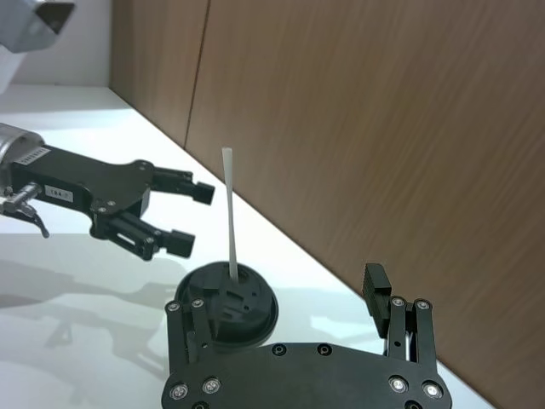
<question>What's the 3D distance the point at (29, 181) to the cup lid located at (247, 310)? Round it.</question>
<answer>Roughly 19 cm.</answer>
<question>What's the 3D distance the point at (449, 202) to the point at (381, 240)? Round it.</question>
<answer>Roughly 10 cm.</answer>
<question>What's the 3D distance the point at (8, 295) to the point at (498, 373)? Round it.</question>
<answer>Roughly 53 cm.</answer>
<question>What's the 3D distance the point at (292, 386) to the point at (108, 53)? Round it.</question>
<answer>Roughly 93 cm.</answer>
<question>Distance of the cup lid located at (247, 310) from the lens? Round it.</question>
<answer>Roughly 27 cm.</answer>
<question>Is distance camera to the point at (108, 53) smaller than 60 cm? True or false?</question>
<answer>False.</answer>
